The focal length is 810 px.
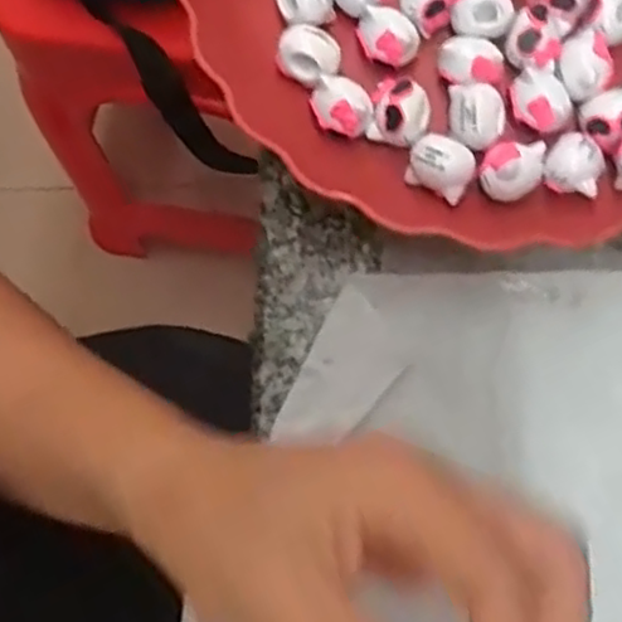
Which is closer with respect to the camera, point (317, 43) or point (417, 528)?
point (417, 528)

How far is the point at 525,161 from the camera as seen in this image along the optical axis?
296 mm

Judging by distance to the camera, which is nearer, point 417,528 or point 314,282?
point 417,528

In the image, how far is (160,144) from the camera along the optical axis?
1054 millimetres

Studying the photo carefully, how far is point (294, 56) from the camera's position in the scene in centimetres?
31.5

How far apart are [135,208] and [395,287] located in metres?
0.735

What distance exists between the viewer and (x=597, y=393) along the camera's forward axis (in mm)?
288

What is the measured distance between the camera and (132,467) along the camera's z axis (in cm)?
23.0

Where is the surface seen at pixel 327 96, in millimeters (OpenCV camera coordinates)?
(7, -85, 312)

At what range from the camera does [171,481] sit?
224 millimetres

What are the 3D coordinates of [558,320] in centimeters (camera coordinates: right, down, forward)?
(9.3, 0.3, 29.9)

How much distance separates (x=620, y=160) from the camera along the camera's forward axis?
28.8 cm

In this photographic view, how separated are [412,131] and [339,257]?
57mm

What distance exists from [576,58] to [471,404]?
14.3 centimetres

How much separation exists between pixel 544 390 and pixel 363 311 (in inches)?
2.81

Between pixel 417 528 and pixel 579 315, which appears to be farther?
pixel 579 315

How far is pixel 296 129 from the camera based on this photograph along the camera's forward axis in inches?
12.77

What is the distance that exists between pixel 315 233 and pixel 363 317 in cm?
4.2

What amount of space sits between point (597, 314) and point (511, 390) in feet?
0.145

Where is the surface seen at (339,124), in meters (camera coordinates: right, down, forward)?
(0.011, -0.073, 0.310)

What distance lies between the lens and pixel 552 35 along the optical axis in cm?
30.6
